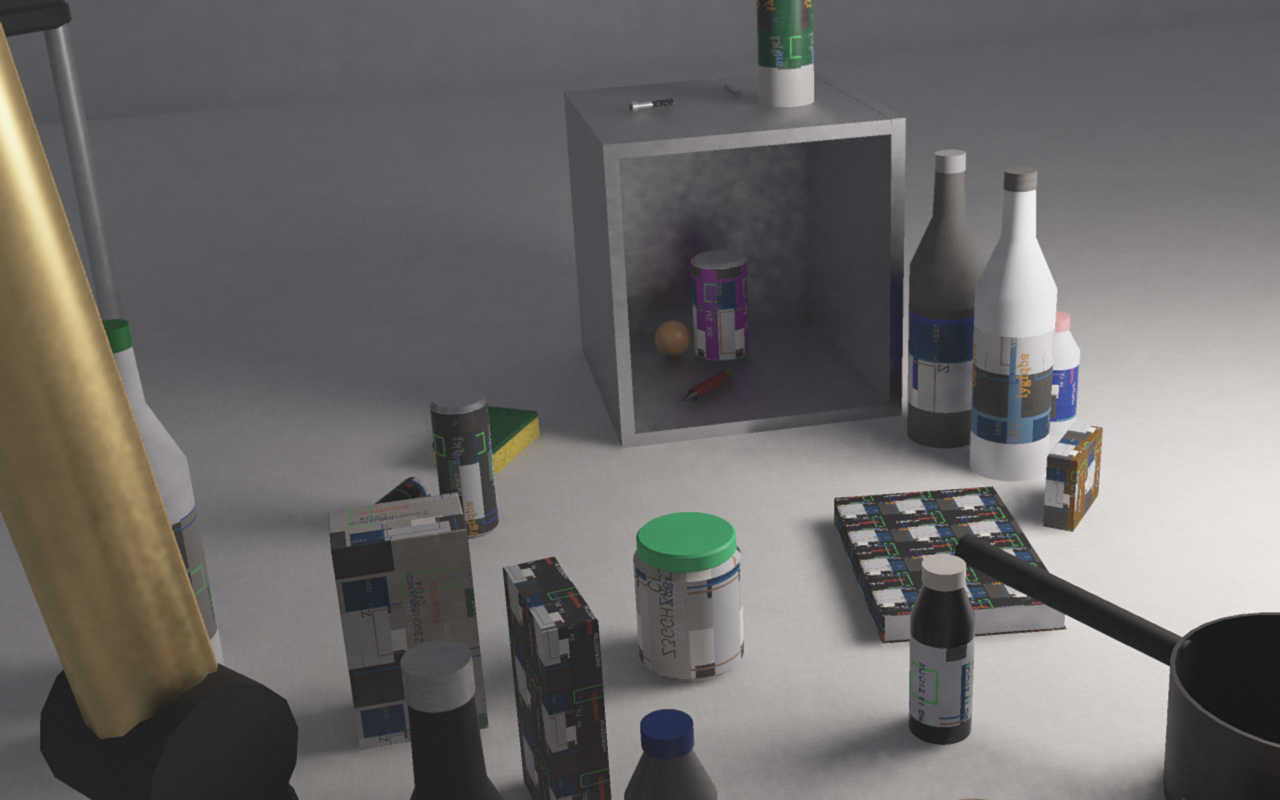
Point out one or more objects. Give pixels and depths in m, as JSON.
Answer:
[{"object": "book", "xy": [923, 530], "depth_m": 1.309}, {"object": "marker", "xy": [709, 385], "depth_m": 1.664}]

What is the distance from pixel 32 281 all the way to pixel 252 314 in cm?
134.9

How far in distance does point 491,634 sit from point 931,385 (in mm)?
548

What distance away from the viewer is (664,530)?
3.766ft

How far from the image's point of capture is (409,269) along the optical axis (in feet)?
7.398

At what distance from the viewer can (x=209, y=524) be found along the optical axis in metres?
1.459

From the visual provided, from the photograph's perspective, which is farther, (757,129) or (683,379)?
(683,379)

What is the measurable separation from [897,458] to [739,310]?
31.6 cm

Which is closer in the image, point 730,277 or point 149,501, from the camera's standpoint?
point 149,501

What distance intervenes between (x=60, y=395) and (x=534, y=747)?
386 millimetres

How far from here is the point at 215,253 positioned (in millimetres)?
2402

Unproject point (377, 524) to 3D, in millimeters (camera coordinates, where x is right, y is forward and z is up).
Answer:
(-188, 1059, -89)

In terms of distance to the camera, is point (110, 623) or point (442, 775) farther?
point (110, 623)

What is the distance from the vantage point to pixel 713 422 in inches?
62.70

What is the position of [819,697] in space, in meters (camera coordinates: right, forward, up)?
(0.136, 1.120, -0.225)

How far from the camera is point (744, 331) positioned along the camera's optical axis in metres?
1.758

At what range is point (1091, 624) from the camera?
1.023 metres

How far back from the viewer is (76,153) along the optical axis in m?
1.787
